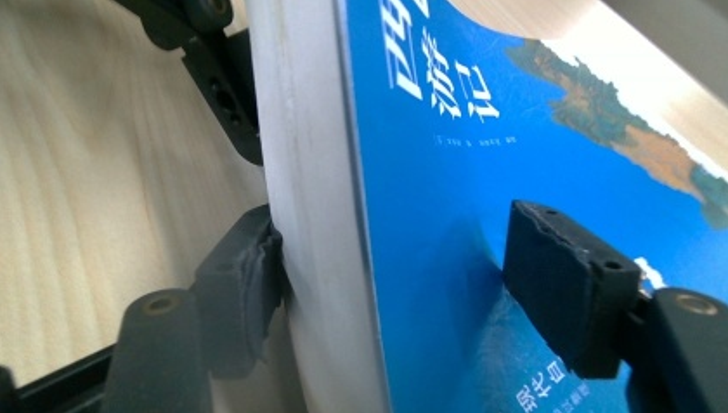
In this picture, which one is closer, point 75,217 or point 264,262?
point 264,262

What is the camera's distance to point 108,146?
126 mm

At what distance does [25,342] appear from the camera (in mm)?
89

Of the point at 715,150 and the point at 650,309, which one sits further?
the point at 715,150

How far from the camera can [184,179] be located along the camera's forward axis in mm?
129

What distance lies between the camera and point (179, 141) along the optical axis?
137mm

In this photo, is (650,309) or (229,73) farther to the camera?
(229,73)

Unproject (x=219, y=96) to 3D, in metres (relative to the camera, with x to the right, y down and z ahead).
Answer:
(-0.040, -0.030, 0.103)

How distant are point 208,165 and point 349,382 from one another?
0.309ft

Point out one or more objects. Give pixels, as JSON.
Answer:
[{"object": "thick blue-covered paperback book", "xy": [430, 214]}]

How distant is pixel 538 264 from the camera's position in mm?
86

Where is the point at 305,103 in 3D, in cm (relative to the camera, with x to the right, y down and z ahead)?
(-1.1, -2.0, 7.5)

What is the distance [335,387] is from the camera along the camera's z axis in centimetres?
7.6

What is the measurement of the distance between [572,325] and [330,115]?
0.207 ft

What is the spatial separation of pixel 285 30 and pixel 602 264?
0.245 ft

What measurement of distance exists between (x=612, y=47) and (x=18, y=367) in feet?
1.513

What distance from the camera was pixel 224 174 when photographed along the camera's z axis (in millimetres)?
135

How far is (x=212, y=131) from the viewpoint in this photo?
144 millimetres
